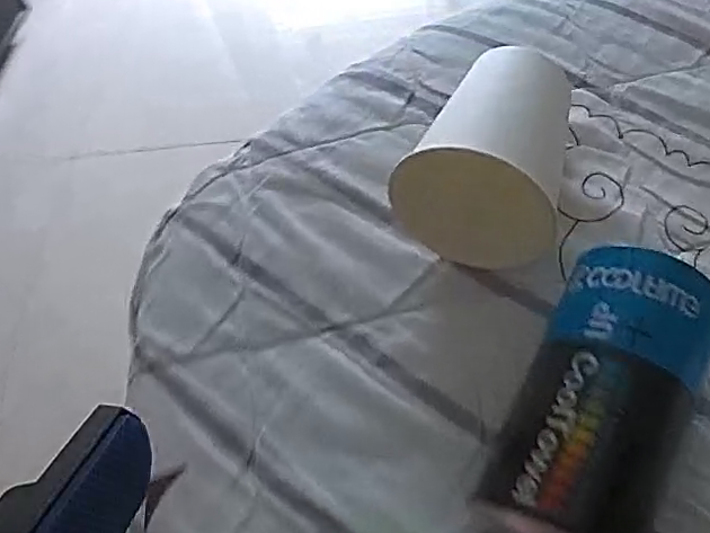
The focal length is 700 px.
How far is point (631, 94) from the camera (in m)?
0.366
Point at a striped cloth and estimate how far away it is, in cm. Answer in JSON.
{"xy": [325, 376], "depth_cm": 29.2}
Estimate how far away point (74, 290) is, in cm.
118.6
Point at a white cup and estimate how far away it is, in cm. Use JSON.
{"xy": [476, 194], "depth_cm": 28.2}
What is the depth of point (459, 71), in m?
0.387
